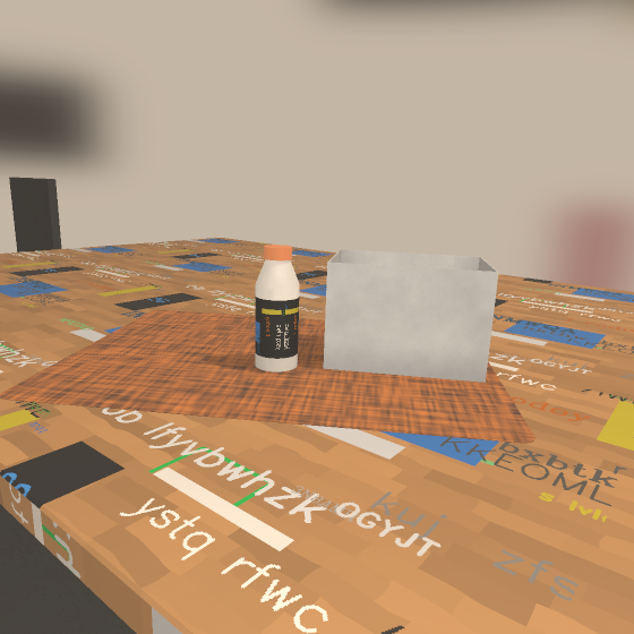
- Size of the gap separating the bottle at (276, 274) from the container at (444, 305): 29 mm
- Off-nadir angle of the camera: 76 degrees
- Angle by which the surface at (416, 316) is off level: 90 degrees
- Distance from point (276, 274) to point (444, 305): 176 mm
